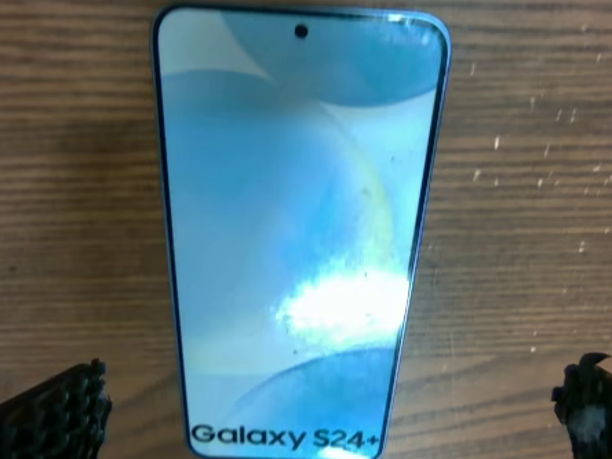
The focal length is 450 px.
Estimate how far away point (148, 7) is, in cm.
11.6
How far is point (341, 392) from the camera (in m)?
0.158
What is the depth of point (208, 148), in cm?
12.1
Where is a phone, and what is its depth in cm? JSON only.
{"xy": [302, 88], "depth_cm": 11.4}
